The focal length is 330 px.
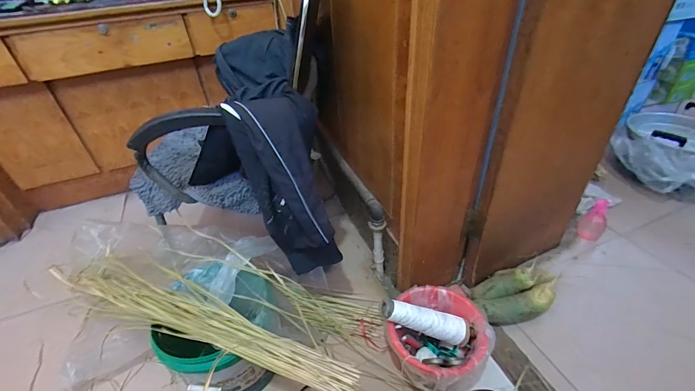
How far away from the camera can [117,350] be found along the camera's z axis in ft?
2.828

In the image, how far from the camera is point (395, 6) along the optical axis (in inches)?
26.06

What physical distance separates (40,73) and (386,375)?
1.544 meters

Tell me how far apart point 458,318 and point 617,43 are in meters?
0.708

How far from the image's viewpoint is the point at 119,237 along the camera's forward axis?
106.8 centimetres

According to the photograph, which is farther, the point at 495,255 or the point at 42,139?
the point at 42,139

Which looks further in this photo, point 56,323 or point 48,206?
point 48,206

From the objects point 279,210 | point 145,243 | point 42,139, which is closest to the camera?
point 279,210

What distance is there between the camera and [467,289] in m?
1.047

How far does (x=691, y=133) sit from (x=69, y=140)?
2.668 meters

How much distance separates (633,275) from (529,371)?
586 mm

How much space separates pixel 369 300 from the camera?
3.554 feet

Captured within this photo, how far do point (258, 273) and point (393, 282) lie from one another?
1.507 ft

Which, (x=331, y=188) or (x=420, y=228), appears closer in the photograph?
(x=420, y=228)

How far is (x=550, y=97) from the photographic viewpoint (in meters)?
0.750

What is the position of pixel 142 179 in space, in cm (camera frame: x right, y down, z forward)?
(-54.4, -4.2, 88.8)

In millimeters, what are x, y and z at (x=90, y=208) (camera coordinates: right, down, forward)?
(-1197, 63, 1560)

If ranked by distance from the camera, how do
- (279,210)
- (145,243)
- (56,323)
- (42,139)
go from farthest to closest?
(42,139) > (56,323) > (145,243) > (279,210)

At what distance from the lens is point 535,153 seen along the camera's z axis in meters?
0.843

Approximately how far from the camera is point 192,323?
2.344ft

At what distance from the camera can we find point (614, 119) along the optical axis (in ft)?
3.059

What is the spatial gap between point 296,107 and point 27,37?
3.528 feet

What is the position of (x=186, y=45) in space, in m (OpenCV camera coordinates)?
(-0.619, -0.577, 1.282)
